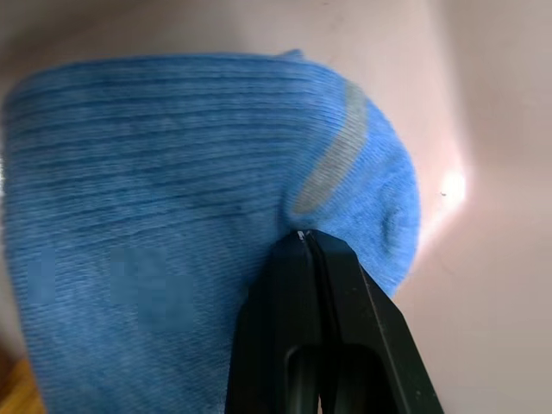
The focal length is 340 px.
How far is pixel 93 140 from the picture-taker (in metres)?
0.065

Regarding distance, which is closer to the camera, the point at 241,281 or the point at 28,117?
the point at 28,117

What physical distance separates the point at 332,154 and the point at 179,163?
4.0cm

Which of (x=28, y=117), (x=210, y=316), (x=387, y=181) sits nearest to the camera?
(x=28, y=117)

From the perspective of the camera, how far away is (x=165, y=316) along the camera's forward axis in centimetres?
7.9

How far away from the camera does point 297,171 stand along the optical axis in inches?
3.41

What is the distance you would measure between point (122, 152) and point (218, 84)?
0.99 inches

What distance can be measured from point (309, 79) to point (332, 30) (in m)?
0.046

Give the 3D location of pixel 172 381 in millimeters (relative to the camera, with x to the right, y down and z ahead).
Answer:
(-25, 43, 81)

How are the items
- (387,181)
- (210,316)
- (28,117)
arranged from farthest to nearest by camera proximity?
(387,181), (210,316), (28,117)

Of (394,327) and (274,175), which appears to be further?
(274,175)

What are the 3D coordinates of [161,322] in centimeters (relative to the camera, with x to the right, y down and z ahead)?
(-2.7, 2.7, 7.9)

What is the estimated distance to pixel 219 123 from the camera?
74 millimetres

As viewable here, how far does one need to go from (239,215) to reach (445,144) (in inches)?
5.84

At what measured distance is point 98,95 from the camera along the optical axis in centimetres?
6.4

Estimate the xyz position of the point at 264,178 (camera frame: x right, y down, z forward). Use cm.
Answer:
(-0.3, -0.6, 8.3)

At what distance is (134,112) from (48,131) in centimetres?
1.6

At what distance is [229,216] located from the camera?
8.2 centimetres

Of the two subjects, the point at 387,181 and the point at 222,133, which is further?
the point at 387,181

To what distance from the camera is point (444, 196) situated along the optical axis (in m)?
0.190

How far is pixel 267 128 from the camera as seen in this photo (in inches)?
3.16

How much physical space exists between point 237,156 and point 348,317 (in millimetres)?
42

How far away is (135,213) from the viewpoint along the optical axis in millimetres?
72
